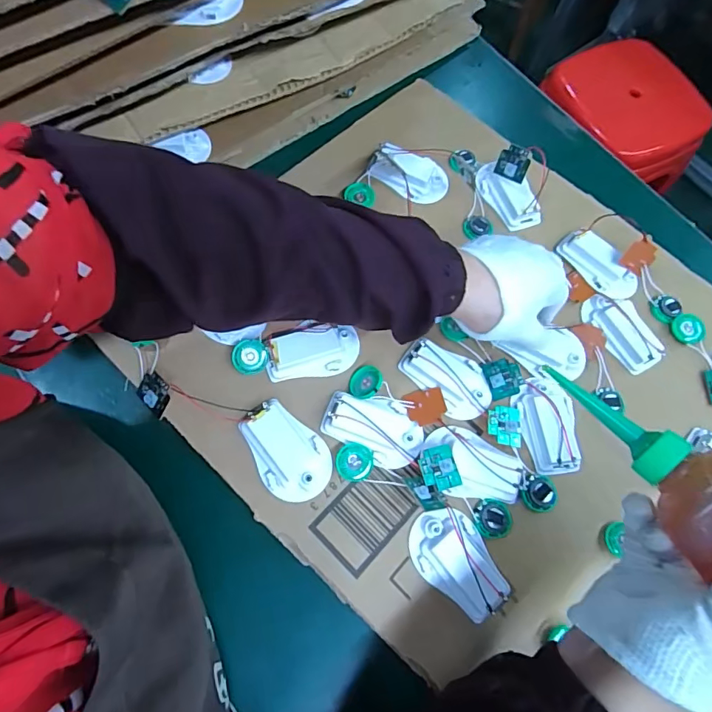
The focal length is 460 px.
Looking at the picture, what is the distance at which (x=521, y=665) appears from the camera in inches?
9.93

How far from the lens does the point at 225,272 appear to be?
0.807ft

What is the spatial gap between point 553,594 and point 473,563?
6.8 centimetres

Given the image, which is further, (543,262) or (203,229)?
(543,262)

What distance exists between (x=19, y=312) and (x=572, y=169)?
512 mm

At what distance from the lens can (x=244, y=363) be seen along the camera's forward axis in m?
0.37

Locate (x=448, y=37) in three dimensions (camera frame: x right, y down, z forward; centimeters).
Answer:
(10.4, -35.7, 51.2)

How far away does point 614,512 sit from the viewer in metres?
0.36

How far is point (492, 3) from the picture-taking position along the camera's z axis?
1380 mm

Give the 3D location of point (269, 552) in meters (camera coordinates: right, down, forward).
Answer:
(-0.063, 0.144, 0.336)

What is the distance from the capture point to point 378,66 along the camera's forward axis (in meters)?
0.47

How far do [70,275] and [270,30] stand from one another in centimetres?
29.2

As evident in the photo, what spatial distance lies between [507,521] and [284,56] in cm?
45.4

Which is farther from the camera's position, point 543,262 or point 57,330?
point 543,262

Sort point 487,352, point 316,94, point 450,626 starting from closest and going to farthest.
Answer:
point 450,626
point 487,352
point 316,94

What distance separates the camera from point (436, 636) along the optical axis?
32.3cm

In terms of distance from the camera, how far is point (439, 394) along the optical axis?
0.38m

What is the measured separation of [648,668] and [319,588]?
205mm

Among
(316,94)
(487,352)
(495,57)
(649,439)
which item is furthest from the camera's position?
(495,57)

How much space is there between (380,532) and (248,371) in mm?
163

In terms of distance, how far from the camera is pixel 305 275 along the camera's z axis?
0.867ft

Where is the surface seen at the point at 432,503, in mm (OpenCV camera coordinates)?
(56, 107, 333)
